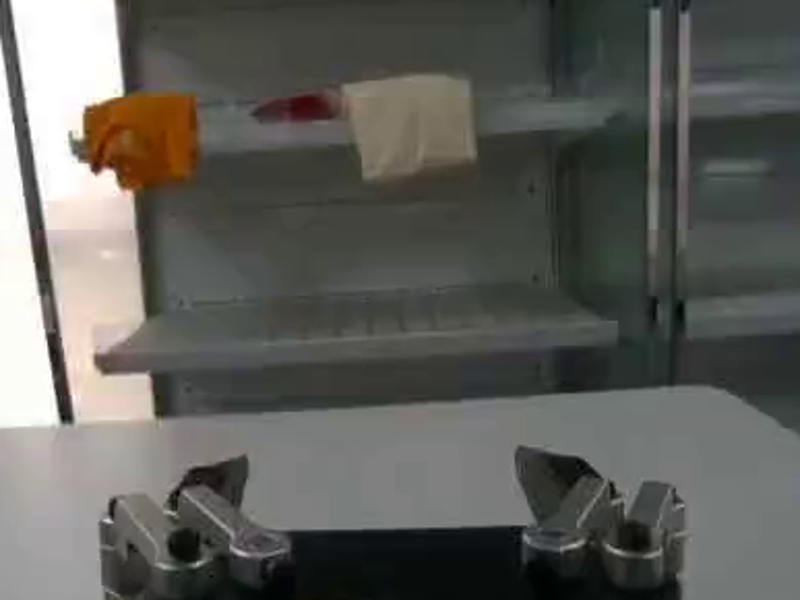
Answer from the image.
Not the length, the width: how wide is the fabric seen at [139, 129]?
About 18.9 centimeters.
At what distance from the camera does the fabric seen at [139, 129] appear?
That's 109.9 centimeters.
